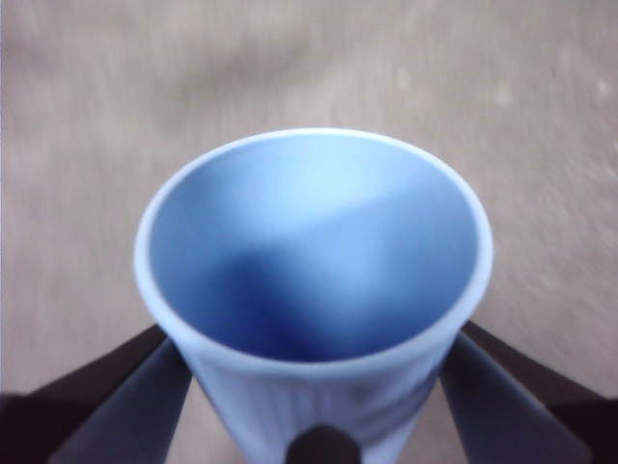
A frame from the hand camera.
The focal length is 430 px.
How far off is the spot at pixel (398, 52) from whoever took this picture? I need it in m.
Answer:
That's 0.339 metres.
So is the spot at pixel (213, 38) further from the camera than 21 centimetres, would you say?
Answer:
yes
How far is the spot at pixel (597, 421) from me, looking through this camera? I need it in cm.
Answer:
About 6.6 centimetres from the camera.
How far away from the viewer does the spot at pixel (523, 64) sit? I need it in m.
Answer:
0.345 metres.
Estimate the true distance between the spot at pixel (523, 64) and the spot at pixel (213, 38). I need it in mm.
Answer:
I'd say 241 millimetres.
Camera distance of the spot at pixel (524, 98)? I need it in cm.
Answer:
It's roughly 32.4 centimetres from the lens.
